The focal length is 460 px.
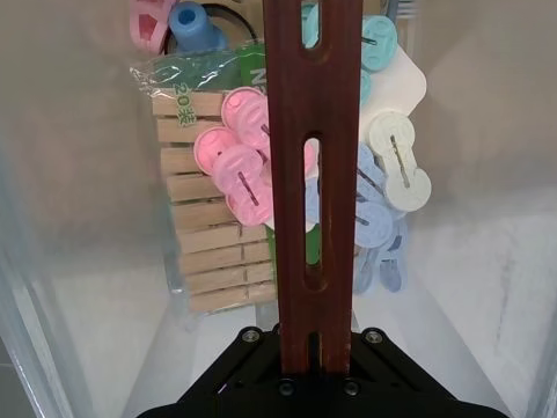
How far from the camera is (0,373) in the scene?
1.214 meters

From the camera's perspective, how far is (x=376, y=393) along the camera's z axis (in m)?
0.120

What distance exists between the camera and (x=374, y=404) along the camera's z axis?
11.6 centimetres

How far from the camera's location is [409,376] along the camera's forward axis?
0.134 metres

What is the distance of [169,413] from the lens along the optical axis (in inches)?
4.49
